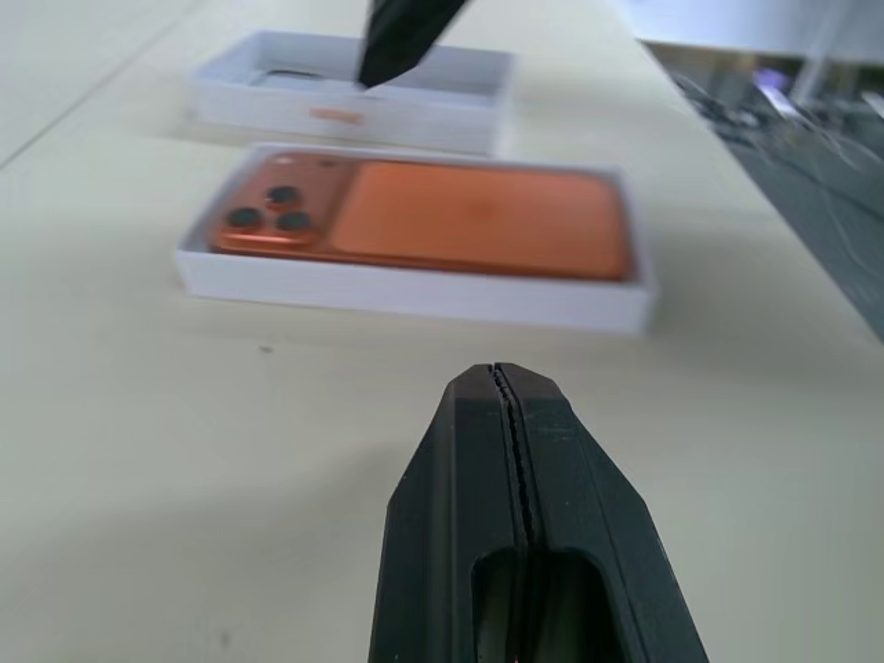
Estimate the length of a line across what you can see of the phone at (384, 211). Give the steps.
Actual size ~ 15.9 cm
Endpoints: (226, 202), (626, 227)
Apparent size = sqrt((626 - 226)**2 + (227 - 202)**2) = 401 px
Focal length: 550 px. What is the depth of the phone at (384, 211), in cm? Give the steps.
Distance from the camera = focal length * actual size / apparent size = 550 * 15.9 / 401 = 21.8 cm
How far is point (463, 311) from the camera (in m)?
0.189
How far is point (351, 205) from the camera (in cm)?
21.8
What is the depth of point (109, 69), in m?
0.332
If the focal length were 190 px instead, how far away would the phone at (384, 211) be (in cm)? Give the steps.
Distance from the camera = focal length * actual size / apparent size = 190 * 15.9 / 401 = 7.5 cm
